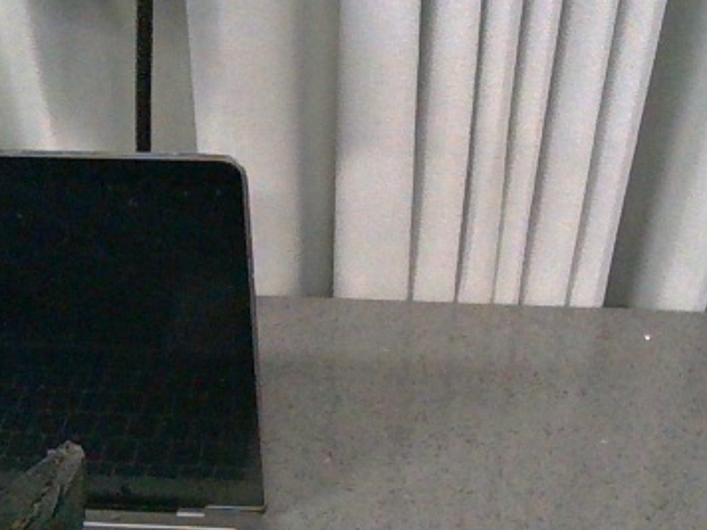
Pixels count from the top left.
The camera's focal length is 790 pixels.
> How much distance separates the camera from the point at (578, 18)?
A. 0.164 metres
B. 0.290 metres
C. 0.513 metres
C. 0.513 metres
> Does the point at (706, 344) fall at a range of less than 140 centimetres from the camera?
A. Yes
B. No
A. Yes
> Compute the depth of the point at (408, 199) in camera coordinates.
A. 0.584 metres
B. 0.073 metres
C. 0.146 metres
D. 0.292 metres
A. 0.584 metres
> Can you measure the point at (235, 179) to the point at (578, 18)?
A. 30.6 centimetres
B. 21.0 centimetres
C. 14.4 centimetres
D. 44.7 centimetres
A. 30.6 centimetres
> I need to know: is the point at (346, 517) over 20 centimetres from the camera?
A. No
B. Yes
B. Yes
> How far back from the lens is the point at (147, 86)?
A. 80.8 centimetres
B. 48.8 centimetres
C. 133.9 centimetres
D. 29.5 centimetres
B. 48.8 centimetres
